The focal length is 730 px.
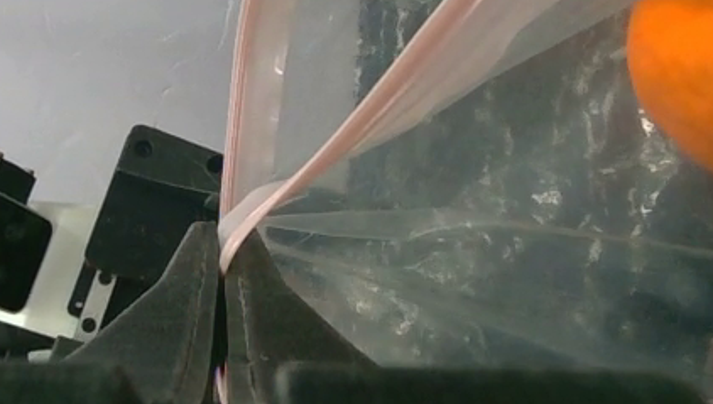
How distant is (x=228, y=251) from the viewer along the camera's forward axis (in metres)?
0.124

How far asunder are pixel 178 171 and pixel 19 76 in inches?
20.16

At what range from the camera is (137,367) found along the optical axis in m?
0.076

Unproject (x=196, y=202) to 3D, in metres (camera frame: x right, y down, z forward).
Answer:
(-0.065, 0.000, 0.291)

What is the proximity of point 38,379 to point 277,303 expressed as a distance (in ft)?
0.225

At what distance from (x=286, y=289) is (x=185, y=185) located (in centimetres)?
19.4

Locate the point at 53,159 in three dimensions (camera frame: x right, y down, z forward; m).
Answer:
(-0.321, -0.044, 0.736)

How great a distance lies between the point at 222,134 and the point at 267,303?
0.728 metres

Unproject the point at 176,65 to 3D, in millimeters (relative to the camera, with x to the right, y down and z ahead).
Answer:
(-196, -149, 774)

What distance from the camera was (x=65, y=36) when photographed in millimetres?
719

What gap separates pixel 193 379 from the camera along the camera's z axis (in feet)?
0.243

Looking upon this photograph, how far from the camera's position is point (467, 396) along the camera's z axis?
3.5 centimetres

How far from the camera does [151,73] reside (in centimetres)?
76.4

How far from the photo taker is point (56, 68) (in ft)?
2.366

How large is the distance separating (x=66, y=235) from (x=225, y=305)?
8.37 inches

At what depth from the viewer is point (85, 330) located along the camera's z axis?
284mm

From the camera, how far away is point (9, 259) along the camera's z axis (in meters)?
0.276
